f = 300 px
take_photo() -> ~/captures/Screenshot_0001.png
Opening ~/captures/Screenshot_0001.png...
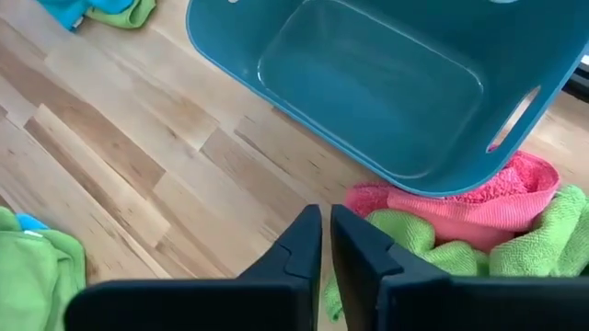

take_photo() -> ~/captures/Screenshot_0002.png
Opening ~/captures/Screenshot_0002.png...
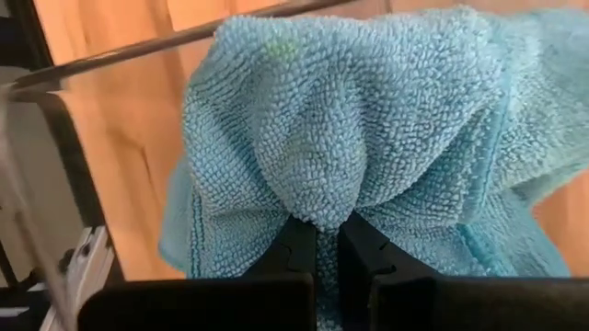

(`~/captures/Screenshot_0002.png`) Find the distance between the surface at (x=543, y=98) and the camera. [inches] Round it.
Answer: Approximately 4 inches.
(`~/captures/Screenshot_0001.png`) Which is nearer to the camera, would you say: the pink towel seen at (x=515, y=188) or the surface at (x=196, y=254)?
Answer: Should be the pink towel seen at (x=515, y=188).
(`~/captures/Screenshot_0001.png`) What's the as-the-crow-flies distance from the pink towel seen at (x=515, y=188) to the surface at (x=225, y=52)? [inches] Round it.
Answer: approx 12 inches
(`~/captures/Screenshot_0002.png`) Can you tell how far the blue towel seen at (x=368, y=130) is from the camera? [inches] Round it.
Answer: Estimated at 3 inches.
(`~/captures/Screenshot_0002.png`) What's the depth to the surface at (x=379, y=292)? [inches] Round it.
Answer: The depth is 2 inches.
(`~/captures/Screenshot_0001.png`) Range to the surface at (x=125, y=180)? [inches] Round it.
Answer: 15 inches.
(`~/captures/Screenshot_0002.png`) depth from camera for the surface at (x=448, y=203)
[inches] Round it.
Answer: I'd estimate 4 inches.
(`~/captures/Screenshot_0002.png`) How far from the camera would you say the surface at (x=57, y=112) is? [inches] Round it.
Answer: Approximately 9 inches.
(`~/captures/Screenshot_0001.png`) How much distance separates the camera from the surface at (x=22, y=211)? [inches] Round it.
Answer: It's about 16 inches away.
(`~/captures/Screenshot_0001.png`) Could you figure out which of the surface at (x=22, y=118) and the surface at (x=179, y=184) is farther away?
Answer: Probably the surface at (x=22, y=118).
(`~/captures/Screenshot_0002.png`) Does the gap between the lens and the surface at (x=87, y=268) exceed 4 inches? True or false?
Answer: true
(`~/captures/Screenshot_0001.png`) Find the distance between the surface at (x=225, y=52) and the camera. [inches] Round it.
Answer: About 12 inches from the camera.
